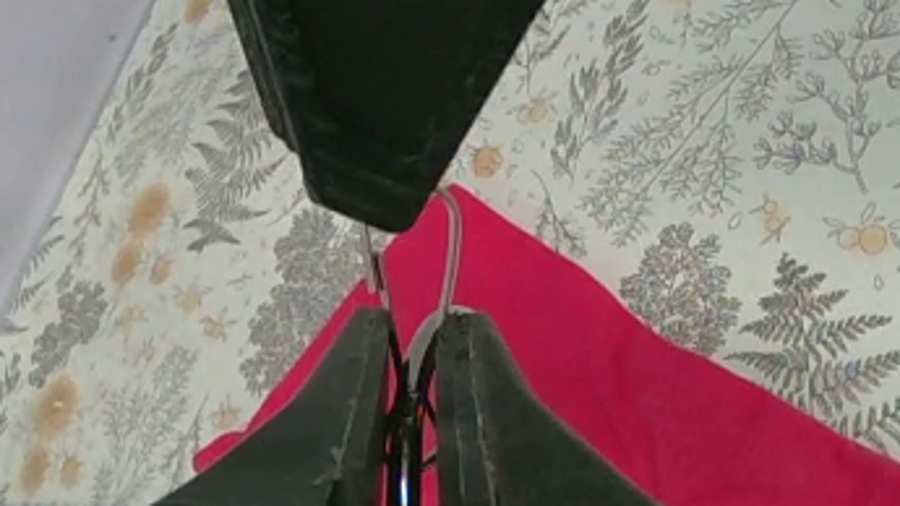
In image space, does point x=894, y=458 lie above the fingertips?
No.

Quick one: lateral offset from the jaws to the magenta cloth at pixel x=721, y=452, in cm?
11.8 centimetres to the right.

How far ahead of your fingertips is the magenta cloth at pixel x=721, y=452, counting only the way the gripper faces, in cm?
10.0 centimetres.

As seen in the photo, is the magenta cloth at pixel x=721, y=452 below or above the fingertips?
Below.

